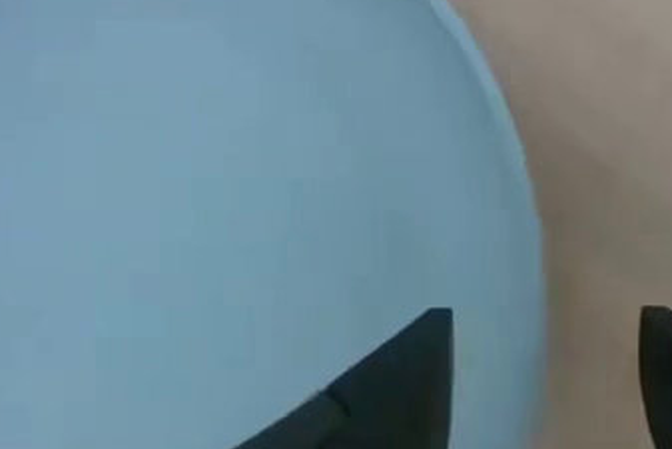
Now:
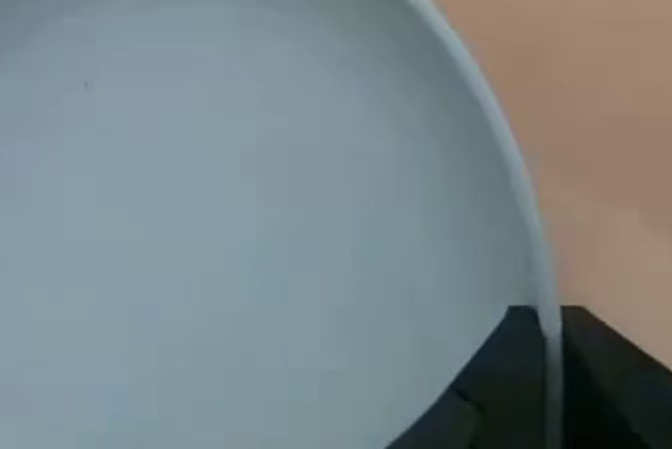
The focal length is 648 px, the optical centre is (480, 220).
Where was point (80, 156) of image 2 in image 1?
out of view
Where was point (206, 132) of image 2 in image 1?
out of view
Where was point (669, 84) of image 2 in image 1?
out of view
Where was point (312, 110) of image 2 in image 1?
out of view
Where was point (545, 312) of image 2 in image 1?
on the gripper
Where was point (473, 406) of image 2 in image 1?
on the gripper
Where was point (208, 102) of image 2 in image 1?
out of view
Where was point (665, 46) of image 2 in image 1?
out of view
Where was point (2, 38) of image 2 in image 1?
out of view
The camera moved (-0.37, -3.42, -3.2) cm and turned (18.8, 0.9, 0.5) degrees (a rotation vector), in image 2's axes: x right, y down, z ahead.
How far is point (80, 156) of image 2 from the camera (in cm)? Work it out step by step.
Match in image 1: out of view, so can't triangulate
Estimated depth ≈ 15.4 cm
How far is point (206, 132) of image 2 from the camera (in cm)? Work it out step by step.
Match in image 1: out of view, so can't triangulate
Estimated depth ≈ 14.6 cm
